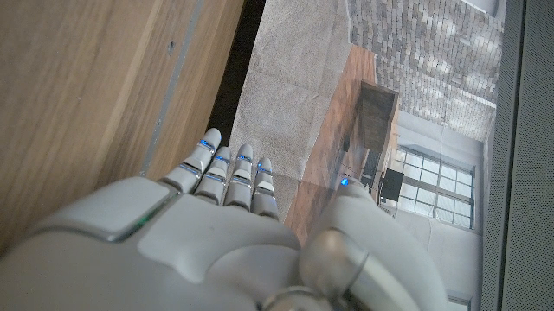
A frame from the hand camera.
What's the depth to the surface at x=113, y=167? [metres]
The surface at x=113, y=167 sits about 0.181m away.
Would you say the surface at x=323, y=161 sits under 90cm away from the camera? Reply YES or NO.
YES
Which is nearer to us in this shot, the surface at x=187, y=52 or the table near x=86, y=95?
The table near x=86, y=95 sits closer.
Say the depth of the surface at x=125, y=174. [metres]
It's 0.204m away.
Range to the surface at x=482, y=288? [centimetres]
The surface at x=482, y=288 sits about 55.2cm away.
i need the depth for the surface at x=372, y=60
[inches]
It's about 21.6in away.
